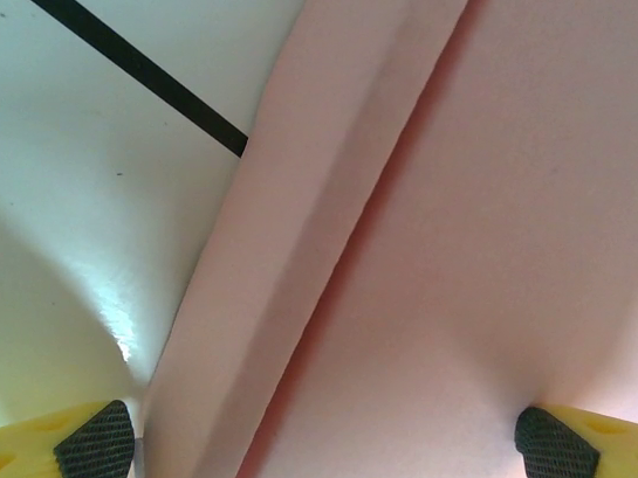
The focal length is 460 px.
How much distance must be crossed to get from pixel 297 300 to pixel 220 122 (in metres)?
0.038

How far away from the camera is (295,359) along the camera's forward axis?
0.067 meters

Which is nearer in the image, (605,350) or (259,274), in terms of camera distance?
(259,274)

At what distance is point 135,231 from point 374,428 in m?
0.055

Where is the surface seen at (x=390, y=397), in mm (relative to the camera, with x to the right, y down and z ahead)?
(12, 27, 76)

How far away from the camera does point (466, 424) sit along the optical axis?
0.278ft

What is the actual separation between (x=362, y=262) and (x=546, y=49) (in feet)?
0.134

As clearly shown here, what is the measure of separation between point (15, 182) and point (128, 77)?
2.5cm

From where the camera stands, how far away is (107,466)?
0.084m

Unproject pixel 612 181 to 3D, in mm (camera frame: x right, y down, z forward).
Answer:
(50, -10, 78)

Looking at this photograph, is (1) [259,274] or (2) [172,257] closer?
(1) [259,274]

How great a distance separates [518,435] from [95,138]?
0.099 m

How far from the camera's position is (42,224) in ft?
0.258

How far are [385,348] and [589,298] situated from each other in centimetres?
4.2

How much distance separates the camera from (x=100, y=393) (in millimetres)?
96

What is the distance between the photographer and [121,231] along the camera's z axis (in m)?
0.084

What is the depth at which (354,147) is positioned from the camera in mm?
61

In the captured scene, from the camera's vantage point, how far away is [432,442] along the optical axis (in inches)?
3.27

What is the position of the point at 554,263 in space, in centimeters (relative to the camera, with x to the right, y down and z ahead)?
(4.1, 0.4, 8.0)

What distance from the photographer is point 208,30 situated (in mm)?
77
